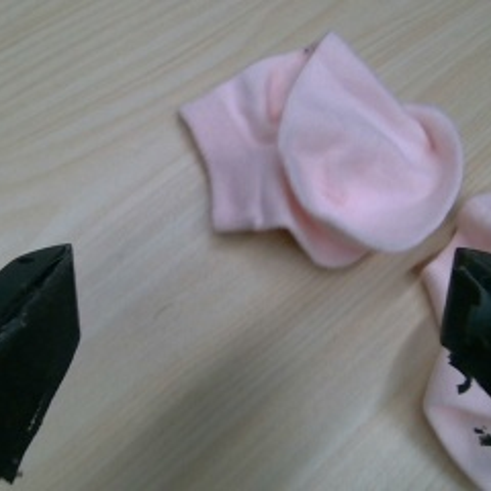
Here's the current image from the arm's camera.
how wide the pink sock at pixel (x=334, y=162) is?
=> 0.099 m.
